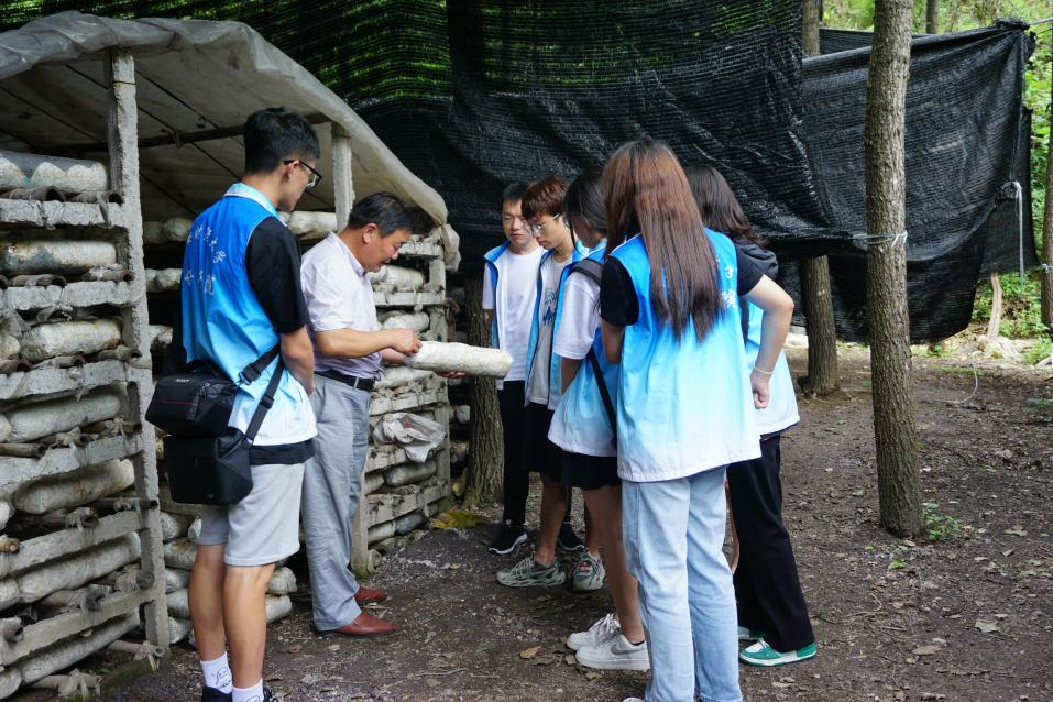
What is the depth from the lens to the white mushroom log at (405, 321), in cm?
556.8
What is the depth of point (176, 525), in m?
4.316
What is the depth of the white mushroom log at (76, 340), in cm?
348.4
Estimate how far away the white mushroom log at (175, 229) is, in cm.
477.7
